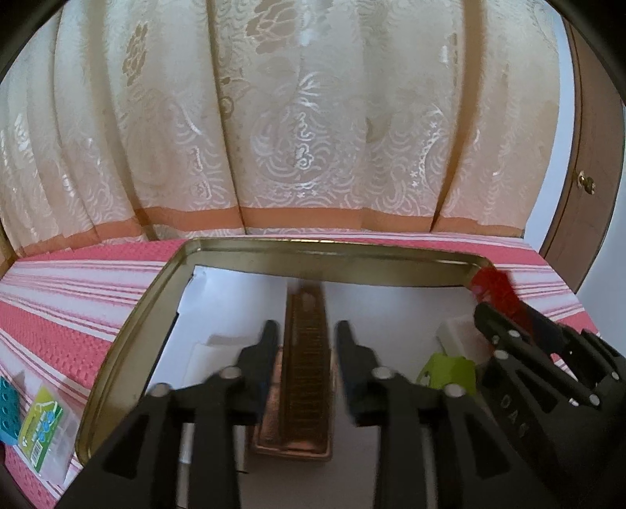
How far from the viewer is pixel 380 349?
0.167 meters

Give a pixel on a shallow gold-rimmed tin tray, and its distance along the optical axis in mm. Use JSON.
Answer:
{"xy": [129, 325], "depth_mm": 117}

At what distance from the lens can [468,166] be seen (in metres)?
0.241

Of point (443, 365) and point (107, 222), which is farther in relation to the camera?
point (107, 222)

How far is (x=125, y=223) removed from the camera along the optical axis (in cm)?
26.1

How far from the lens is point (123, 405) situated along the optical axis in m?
0.096

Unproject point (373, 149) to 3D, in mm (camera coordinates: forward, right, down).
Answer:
(256, 81, -142)

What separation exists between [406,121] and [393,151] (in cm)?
4.3

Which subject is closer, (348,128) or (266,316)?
(266,316)

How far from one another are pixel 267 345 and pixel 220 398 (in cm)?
3.6

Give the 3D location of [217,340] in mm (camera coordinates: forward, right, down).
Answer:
(167, -67, 55)

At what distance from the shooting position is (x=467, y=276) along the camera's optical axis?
20.4 cm

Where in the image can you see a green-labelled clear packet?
(45,431)

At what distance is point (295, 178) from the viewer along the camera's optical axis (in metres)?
0.262

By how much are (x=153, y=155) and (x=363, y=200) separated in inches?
10.80

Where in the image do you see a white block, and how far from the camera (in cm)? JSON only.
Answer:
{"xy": [460, 335], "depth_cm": 14.5}

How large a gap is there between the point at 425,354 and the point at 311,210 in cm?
20.9

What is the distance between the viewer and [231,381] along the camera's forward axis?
0.072 metres

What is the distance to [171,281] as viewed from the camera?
0.558ft

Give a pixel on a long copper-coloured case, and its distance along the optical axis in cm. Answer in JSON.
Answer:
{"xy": [307, 376], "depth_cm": 9.7}

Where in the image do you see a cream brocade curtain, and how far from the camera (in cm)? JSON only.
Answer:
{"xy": [297, 129], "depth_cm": 22.4}

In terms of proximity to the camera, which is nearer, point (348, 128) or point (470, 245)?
point (348, 128)
